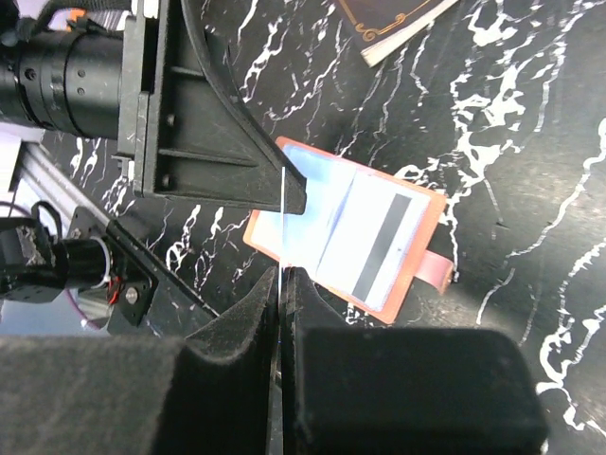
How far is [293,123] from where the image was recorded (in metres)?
0.335

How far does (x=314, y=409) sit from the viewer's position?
0.116ft

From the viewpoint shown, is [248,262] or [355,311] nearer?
[355,311]

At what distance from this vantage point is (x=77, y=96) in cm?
19.5

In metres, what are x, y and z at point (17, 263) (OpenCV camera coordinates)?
(-0.278, 0.031, 0.358)

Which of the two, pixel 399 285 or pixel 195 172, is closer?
pixel 195 172

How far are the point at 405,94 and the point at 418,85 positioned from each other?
0.010m

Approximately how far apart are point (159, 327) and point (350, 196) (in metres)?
0.285

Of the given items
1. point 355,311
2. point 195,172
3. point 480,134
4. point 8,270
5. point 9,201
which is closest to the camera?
point 195,172

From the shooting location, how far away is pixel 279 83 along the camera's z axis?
344 mm

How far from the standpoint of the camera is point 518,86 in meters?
0.242

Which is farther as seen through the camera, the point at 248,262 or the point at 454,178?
the point at 248,262

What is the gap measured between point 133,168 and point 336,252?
6.57 inches

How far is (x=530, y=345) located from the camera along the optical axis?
0.236m

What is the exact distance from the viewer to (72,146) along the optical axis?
0.543 meters

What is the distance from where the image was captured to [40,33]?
19.6 centimetres

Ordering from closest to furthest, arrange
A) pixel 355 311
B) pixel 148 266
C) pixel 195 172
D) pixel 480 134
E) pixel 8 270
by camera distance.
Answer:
1. pixel 195 172
2. pixel 480 134
3. pixel 355 311
4. pixel 8 270
5. pixel 148 266

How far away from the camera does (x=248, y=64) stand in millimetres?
365

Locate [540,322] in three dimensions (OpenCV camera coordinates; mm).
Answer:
(150, 58, 233)

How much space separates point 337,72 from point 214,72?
163 millimetres

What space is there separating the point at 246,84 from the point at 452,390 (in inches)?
14.76

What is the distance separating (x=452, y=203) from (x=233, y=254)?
20.9cm

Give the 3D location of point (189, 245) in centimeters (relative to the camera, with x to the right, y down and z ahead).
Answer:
(-12.3, 1.5, 40.4)
